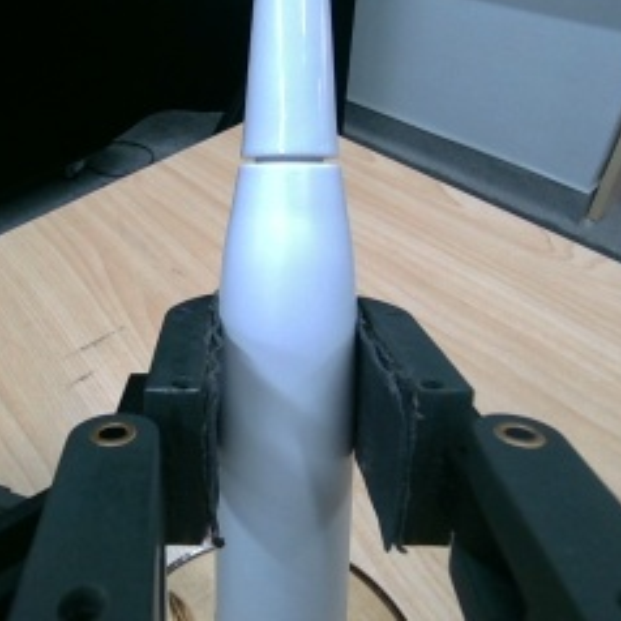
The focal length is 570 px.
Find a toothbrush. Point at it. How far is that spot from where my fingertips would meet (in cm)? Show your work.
Where the fingertips would meet: at (281, 340), depth ≈ 11.2 cm
Toothbrush: at (285, 296), depth ≈ 8.7 cm
Ahead = object depth - fingertip depth = 8.7 - 11.2 = -2.5 cm
Right of the fingertips ≈ -0.1 cm
Down from the fingertips ≈ -0.8 cm
Distance = sqrt(ahead^2 + right^2 + down^2) = sqrt((-2.5)^2 + (-0.1)^2 + (-0.8)^2) = 2.6 cm
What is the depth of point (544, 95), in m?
1.241
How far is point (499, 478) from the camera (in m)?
0.062
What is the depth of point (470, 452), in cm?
6.9
